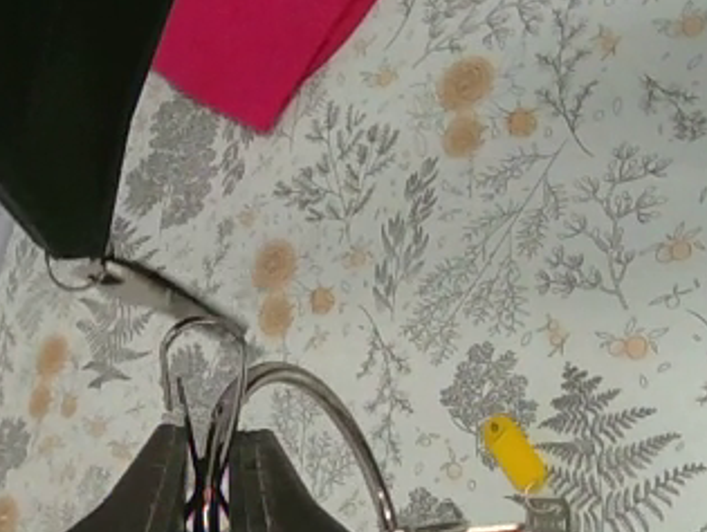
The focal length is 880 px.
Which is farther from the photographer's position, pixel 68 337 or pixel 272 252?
pixel 68 337

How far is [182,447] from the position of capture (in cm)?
12.3

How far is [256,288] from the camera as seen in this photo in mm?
645

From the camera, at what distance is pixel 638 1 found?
573mm

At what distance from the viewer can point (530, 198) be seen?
1.837 ft

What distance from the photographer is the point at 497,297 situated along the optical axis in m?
0.55

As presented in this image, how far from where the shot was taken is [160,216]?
0.72 metres

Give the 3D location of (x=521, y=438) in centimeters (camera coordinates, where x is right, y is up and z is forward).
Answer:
(9.4, -9.8, 50.5)

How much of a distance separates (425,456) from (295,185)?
9.24 inches

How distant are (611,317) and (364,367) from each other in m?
0.15

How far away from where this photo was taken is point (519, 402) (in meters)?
0.52

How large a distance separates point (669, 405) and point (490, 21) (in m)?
0.29

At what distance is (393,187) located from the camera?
2.019 feet

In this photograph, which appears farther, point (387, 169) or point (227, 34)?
point (227, 34)

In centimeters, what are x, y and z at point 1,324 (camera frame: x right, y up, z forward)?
(-33.4, -5.4, 79.0)

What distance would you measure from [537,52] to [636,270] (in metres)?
0.17

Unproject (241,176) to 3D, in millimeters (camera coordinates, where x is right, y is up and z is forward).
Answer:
(-90, 71, 694)

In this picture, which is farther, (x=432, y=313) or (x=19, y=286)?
(x=19, y=286)

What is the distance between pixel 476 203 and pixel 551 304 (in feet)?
0.29

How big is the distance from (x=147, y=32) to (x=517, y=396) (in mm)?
394

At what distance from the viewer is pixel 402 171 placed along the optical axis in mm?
616

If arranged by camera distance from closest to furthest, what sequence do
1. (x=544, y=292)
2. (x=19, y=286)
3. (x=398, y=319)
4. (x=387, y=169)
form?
(x=544, y=292) < (x=398, y=319) < (x=387, y=169) < (x=19, y=286)

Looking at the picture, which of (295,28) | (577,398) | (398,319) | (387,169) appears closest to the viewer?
(577,398)
